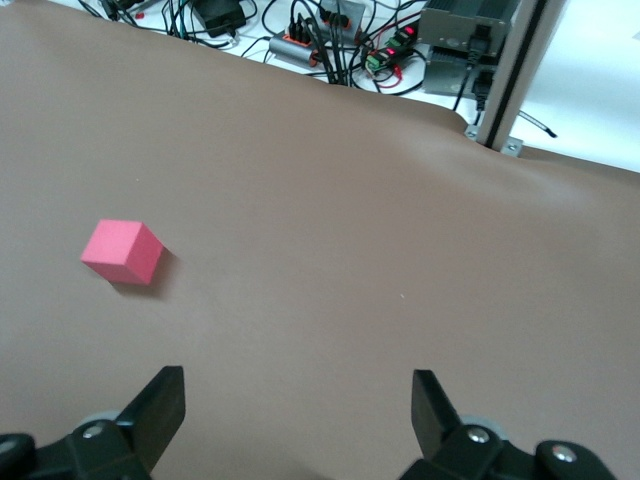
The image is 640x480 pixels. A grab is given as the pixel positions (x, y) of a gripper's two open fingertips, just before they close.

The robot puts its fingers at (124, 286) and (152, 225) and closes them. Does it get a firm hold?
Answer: Yes

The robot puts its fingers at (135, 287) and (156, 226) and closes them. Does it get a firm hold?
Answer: Yes

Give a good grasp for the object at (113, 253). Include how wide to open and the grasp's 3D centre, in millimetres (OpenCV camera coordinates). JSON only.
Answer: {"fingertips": [[106, 283], [153, 227]], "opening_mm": 88, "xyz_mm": [-241, 13, 484]}

